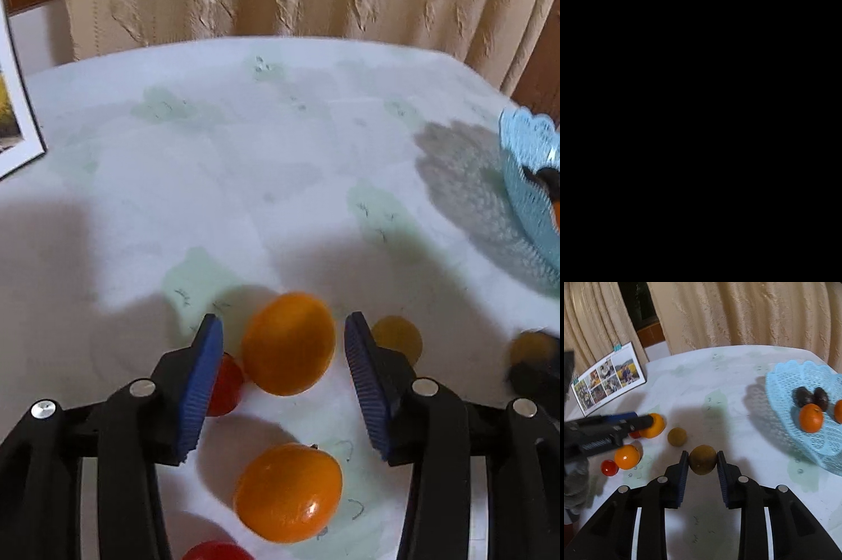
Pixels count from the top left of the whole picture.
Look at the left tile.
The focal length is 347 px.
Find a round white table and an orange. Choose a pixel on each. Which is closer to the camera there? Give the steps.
Round white table: pixel (203, 178), depth ≈ 21.6 cm
Orange: pixel (288, 343), depth ≈ 12.4 cm
Compare the depths: 12.4 < 21.6
Answer: orange
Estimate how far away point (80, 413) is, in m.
0.067
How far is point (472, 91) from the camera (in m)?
0.402
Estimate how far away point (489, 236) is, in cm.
22.1
